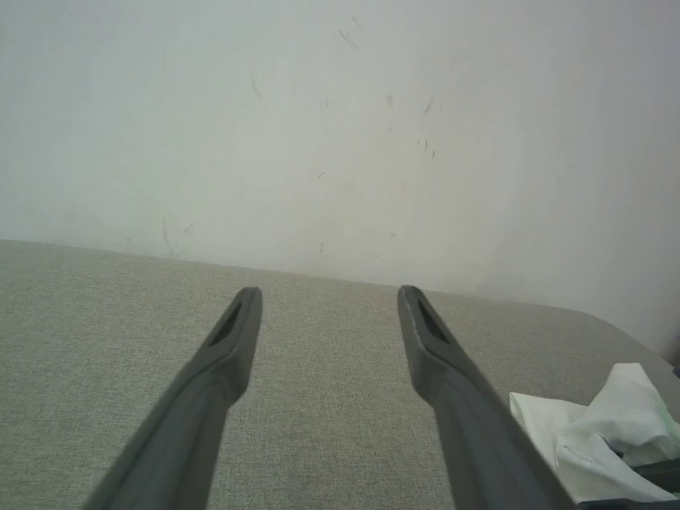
Question: Which object lies further away from the lens, the point at [559, 351] or the point at [264, 150]?
Answer: the point at [264, 150]

Question: What is the distance between the camera and the point at [173, 144]?
Answer: ~21 inches

Question: Compute the depth of the point at [69, 440] in camera coordinates.
Answer: ~8 inches

Question: Estimate the depth separation of the point at [264, 147] relative to the point at [403, 446].
Answer: ~11 inches

Question: does the camera sit more than 48 inches from the point at [27, 156]
Reply YES or NO.
Answer: NO

